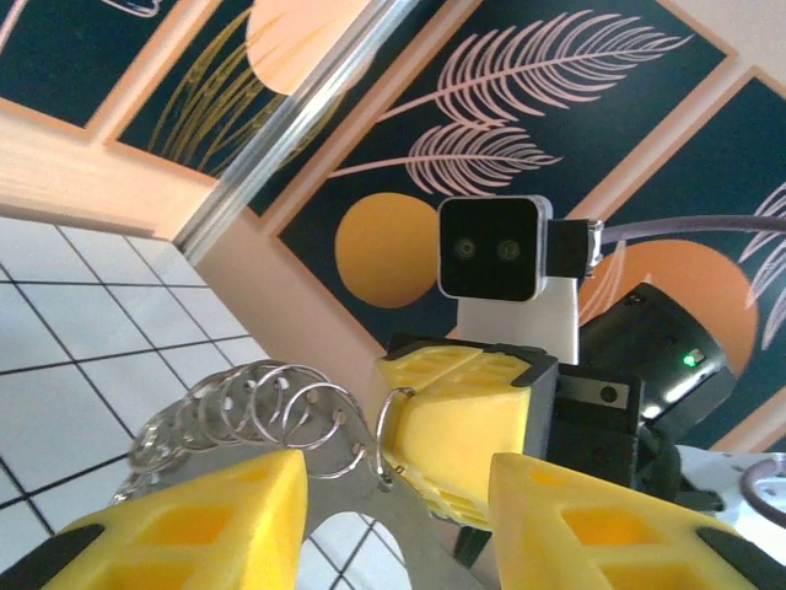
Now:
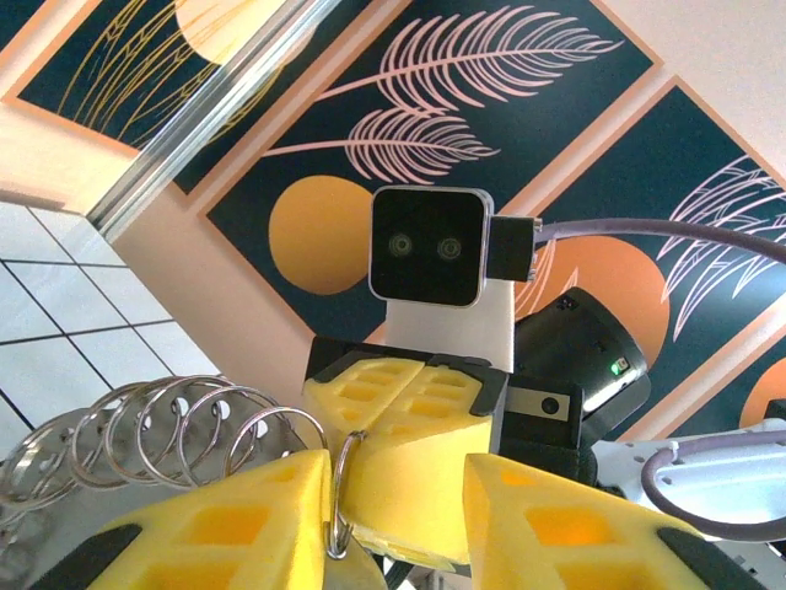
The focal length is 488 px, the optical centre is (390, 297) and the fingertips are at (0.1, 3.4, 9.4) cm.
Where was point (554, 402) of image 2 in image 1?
[613, 391]
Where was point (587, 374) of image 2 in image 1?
[659, 367]
